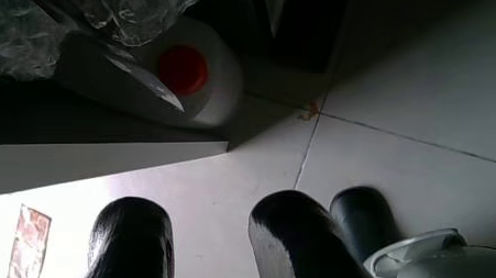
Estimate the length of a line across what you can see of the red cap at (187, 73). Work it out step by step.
True span: about 4.6 cm
Endpoints: (165, 51), (202, 88)
Span in pixels = sqrt((202 - 165)^2 + (88 - 51)^2) = 52 px
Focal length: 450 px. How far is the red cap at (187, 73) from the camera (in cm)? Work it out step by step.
Distance = focal length * true span / span in pixels = 450 * 4.6 / 52 = 39.8 cm
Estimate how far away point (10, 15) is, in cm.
10.0
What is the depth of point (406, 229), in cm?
59.3
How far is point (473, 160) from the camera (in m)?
0.560
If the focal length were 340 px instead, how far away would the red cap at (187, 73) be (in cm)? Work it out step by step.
Distance = focal length * true span / span in pixels = 340 * 4.6 / 52 = 30.1 cm
